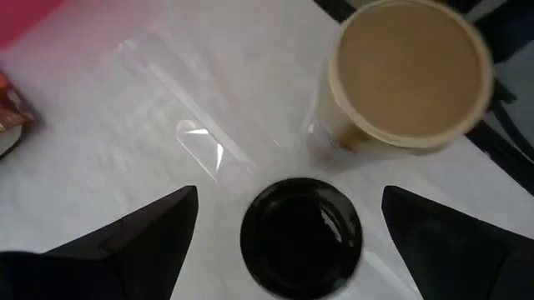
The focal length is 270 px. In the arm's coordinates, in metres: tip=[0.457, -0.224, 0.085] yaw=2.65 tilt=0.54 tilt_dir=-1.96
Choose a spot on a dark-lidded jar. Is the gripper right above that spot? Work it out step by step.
Dark-lidded jar: pixel (301, 237)
Spot straight below the gripper: (291, 201)
Gap right in the picture ≈ 0.007 m
Gap up in the picture ≈ -0.026 m
Picture right, in the arm's axes = (cos(yaw), sin(yaw)) = (cos(2.65), sin(2.65)) = (-0.882, 0.472)
Picture up, in the arm's axes = (-sin(yaw), cos(yaw)) = (-0.472, -0.882)
Move = gap right × picture right + gap up × picture up = 0.007 × (-0.882, 0.472) + (-0.026) × (-0.472, -0.882) = (0.006, 0.026) m
Goal = tip + move = (0.457, -0.224) + (0.006, 0.026) = (0.463, -0.198) m
Distance to move = √(0.006² + 0.026²) = 0.027 m
Lined up (within 0.02 m)? 0.027 ≥ 0.02, so no
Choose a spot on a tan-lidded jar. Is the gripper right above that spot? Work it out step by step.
Tan-lidded jar: pixel (410, 75)
Spot straight below the gripper: (291, 201)
Gap right in the picture ≈ 0.043 m
Gap up in the picture ≈ 0.046 m
Picture right, in the arm's axes = (cos(yaw), sin(yaw)) = (cos(2.65), sin(2.65)) = (-0.882, 0.472)
Picture up, in the arm's axes = (-sin(yaw), cos(yaw)) = (-0.472, -0.882)
Move = gap right × picture right + gap up × picture up = 0.043 × (-0.882, 0.472) + 0.046 × (-0.472, -0.882) = (-0.060, -0.020) m
Goal = tip + move = (0.457, -0.224) + (-0.060, -0.020) = (0.397, -0.244) m
Distance to move = √((-0.060)² + (-0.020)²) = 0.063 m
Lined up (within 0.02 m)? 0.063 ≥ 0.02, so no
